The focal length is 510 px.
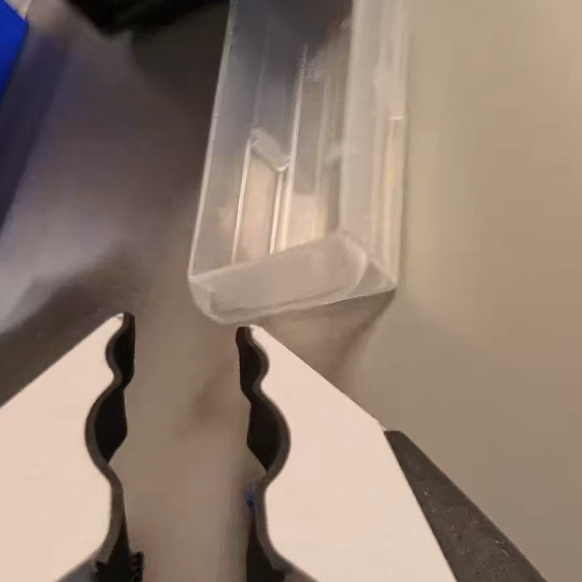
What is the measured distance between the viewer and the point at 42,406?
8.8cm

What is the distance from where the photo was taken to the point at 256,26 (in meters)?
0.227

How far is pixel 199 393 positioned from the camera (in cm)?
19.7

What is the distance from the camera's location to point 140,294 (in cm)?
24.9

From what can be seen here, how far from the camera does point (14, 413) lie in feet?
0.280

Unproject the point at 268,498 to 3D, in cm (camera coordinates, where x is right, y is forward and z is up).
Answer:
(-0.4, 7.7, -3.3)

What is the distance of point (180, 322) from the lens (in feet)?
0.729

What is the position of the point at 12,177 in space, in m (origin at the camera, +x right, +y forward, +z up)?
(-0.252, 0.437, 0.100)

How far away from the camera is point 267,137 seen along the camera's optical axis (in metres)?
0.218

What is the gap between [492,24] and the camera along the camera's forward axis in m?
0.195

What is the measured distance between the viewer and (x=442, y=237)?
6.65 inches

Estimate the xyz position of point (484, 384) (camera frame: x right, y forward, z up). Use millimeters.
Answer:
(48, 142, -26)
